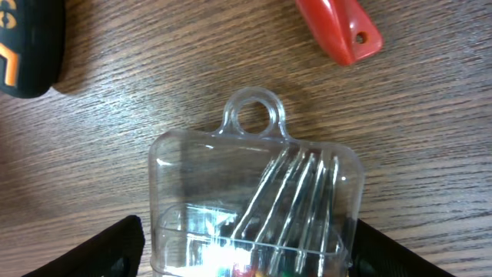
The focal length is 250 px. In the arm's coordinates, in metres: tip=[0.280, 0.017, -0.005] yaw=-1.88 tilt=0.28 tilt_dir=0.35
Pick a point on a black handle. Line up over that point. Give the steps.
Black handle: at (27, 46)
Where the gripper would land: (243, 229)
Gap right in the image ~ -0.077 m
Gap up in the image ~ 0.067 m
Image right, in the arm's axes = (cos(yaw), sin(yaw)) = (cos(-1.88), sin(-1.88)) = (-0.304, -0.953)
Image up, in the arm's axes = (-sin(yaw), cos(yaw)) = (0.953, -0.304)
Move = gap right * image right + gap up * image up = -0.077 * (-0.304, -0.953) + 0.067 * (0.953, -0.304) = (0.087, 0.053) m
Goal = tip + move = (0.280, 0.017) + (0.087, 0.053) = (0.367, 0.070) m
Distance to move = sqrt(0.087**2 + 0.053**2) = 0.102 m
Already lined up (within 0.02 m)? 0.102 >= 0.02, so no
